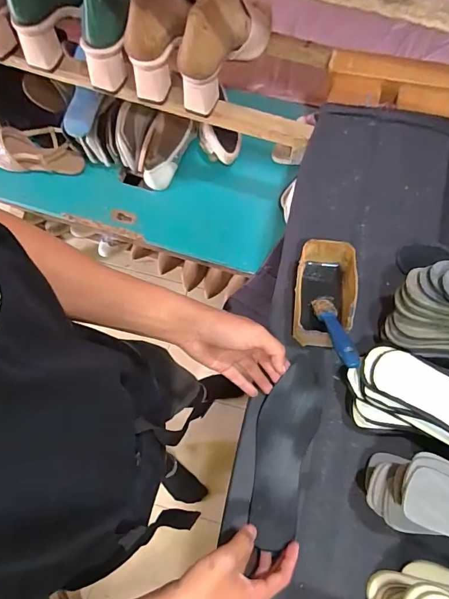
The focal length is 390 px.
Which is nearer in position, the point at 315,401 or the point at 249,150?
the point at 315,401

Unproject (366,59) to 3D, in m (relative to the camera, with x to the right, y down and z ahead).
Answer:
(0.230, -0.358, 0.711)

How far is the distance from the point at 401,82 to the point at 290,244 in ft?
1.039

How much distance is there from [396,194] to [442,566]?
1.728 feet

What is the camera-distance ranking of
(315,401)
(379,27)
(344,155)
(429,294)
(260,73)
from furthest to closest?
(260,73) > (379,27) > (344,155) > (315,401) > (429,294)

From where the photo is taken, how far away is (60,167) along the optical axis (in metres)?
1.000

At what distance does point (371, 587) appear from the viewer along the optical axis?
1.331 feet

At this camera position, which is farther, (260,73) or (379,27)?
(260,73)

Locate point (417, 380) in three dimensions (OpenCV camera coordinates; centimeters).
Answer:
(23.4, 10.2, 44.9)

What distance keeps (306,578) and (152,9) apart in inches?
31.43

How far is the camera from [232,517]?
45.6 cm

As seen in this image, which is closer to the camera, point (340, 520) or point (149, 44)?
point (340, 520)

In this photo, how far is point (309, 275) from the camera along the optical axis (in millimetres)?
611

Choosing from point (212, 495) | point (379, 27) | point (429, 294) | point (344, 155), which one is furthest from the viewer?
point (212, 495)

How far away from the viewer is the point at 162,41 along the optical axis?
0.690 metres

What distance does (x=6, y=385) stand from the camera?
22.4 centimetres

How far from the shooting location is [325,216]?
628 millimetres

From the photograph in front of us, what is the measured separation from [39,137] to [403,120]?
77.1cm

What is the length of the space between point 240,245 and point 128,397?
0.576m

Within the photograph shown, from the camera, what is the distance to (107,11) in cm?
68.8

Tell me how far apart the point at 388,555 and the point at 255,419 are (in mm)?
245

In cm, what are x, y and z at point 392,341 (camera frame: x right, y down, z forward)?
(22.1, 6.1, 50.2)

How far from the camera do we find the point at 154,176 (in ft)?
3.101
